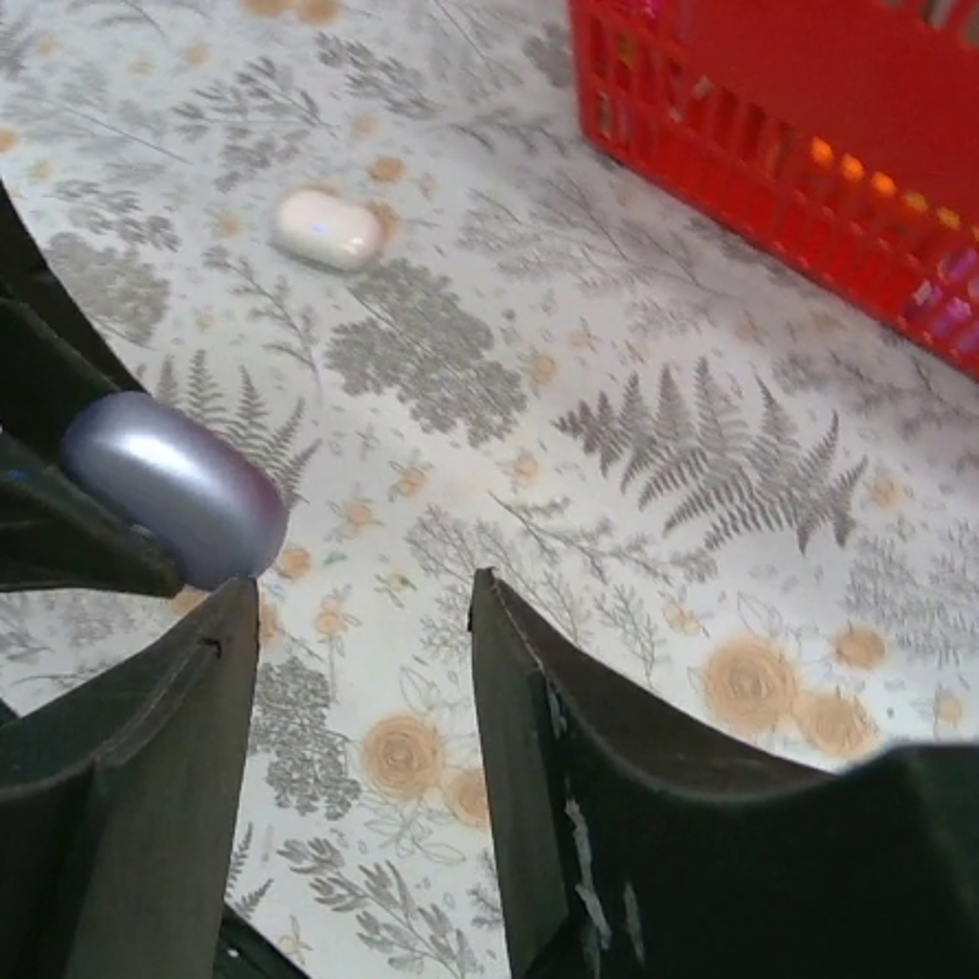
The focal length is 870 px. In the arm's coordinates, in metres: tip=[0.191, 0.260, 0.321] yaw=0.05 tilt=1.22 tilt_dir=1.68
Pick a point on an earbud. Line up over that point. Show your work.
Earbud: pixel (139, 455)
Spot straight below the gripper: (470, 726)
Offset right in the picture: about -0.064 m
Offset up in the picture: about 0.047 m
Picture right, in the arm's axes = (cos(yaw), sin(yaw)) = (cos(0.05), sin(0.05)) = (0.999, 0.050)
Picture up, in the arm's axes = (-sin(yaw), cos(yaw)) = (-0.050, 0.999)
Move = offset right * picture right + offset up * picture up = -0.064 * (0.999, 0.050) + 0.047 * (-0.050, 0.999) = (-0.066, 0.044) m
Goal = tip + move = (0.191, 0.260) + (-0.066, 0.044) = (0.125, 0.304) m
Length of the move = sqrt((-0.066)^2 + 0.044^2) = 0.079 m
Lined up already (within 0.02 m)? 0.079 >= 0.02, so no
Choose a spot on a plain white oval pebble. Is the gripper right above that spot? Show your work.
Plain white oval pebble: pixel (319, 227)
Spot straight below the gripper: (470, 726)
Offset right in the picture: about -0.076 m
Offset up in the picture: about 0.280 m
Picture right, in the arm's axes = (cos(yaw), sin(yaw)) = (cos(0.05), sin(0.05)) = (0.999, 0.050)
Picture up, in the arm's axes = (-sin(yaw), cos(yaw)) = (-0.050, 0.999)
Move = offset right * picture right + offset up * picture up = -0.076 * (0.999, 0.050) + 0.280 * (-0.050, 0.999) = (-0.090, 0.276) m
Goal = tip + move = (0.191, 0.260) + (-0.090, 0.276) = (0.101, 0.536) m
Length of the move = sqrt((-0.090)^2 + 0.276^2) = 0.290 m
Lined up (within 0.02 m)? 0.290 >= 0.02, so no
